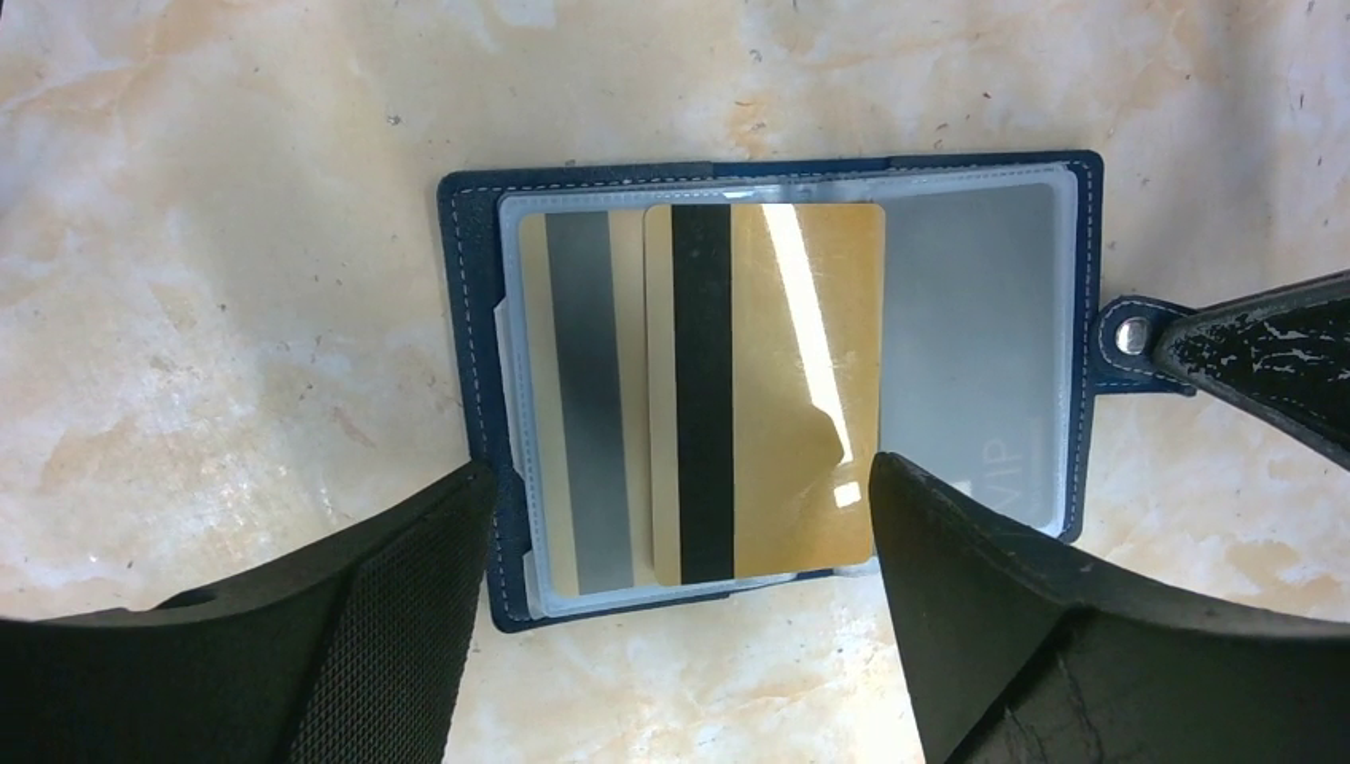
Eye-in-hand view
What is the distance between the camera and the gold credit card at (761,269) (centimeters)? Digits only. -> 15.1
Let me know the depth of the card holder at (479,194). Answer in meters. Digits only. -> 0.144
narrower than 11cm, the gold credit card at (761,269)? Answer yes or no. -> yes
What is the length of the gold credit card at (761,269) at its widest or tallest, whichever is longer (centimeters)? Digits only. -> 8.5
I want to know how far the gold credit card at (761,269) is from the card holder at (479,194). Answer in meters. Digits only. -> 0.062
